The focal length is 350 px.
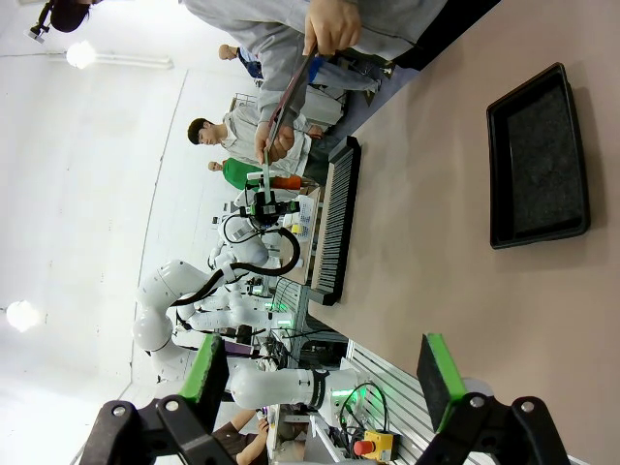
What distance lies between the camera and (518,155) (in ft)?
1.176

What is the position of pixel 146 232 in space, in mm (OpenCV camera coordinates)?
(-2678, -126, 5224)

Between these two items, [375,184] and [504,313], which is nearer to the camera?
[504,313]

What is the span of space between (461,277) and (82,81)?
643.3 centimetres

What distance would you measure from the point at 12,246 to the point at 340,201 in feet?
19.021

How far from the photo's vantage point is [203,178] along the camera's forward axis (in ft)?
18.217

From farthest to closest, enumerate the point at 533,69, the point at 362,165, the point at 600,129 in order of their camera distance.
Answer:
the point at 362,165, the point at 533,69, the point at 600,129

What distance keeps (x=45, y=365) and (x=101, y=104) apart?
439.9cm

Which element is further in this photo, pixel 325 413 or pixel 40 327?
pixel 40 327

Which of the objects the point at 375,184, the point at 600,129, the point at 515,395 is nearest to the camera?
the point at 600,129

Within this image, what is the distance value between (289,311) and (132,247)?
3936mm

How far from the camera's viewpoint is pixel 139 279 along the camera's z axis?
16.845ft

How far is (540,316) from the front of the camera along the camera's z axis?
1.002 ft

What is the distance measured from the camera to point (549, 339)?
285 mm

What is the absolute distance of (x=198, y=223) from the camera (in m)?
5.520

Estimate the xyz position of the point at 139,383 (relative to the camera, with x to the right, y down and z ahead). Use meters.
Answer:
(-2.938, 2.419, 5.079)

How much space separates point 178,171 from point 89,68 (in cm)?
258.2

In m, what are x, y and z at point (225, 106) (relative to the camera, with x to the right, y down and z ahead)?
(-1.524, -2.367, 5.691)

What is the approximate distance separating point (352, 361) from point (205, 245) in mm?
4829

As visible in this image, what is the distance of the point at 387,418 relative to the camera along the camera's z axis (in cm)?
82.3

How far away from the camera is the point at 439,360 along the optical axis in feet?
0.374

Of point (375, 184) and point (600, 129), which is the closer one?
point (600, 129)

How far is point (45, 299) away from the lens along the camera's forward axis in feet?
14.455
